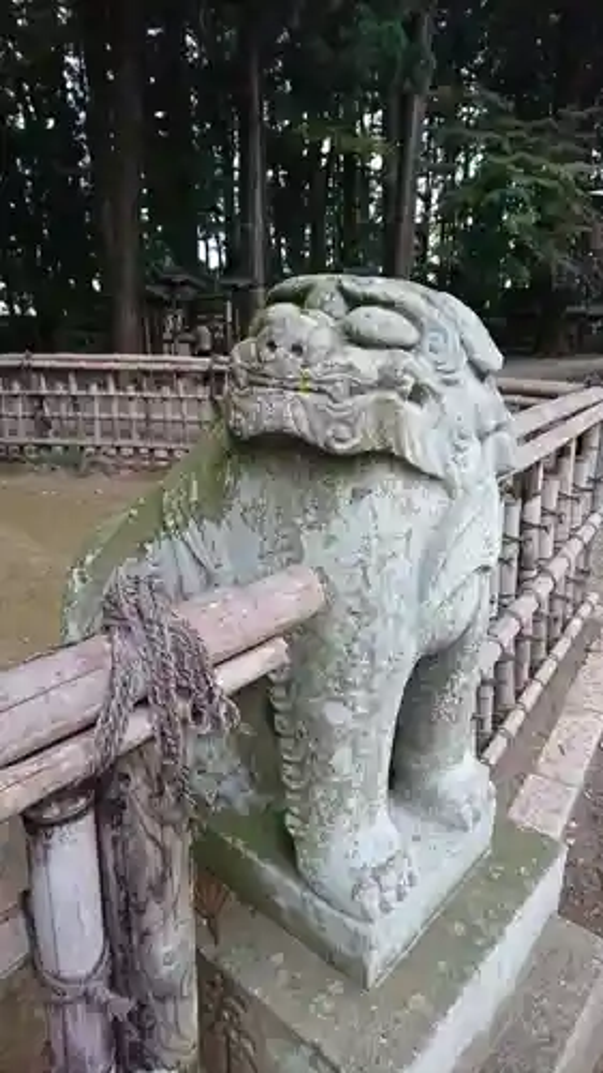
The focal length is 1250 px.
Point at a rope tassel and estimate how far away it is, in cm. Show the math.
Position in the image: (159, 674)
Edge pixels: (134, 574), (187, 805)
Size in the image = √((187 − 134)² + (805 − 574)²) = 237 px
Physical size ≈ 23.4 cm
Depth = focal length × physical size / size in the image = 1250 × 23.4 / 237 = 123.4 cm
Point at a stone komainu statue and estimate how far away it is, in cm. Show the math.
Position in the image: (380, 539)
Edge pixels: (335, 275), (374, 919)
Size in the image = √((374 − 335)² + (919 − 275)²) = 645 px
Physical size ≈ 76.6 cm
Depth = focal length × physical size / size in the image = 1250 × 76.6 / 645 = 148.4 cm
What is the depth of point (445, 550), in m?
1.518
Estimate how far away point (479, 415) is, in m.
1.507
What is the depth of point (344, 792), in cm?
154.0
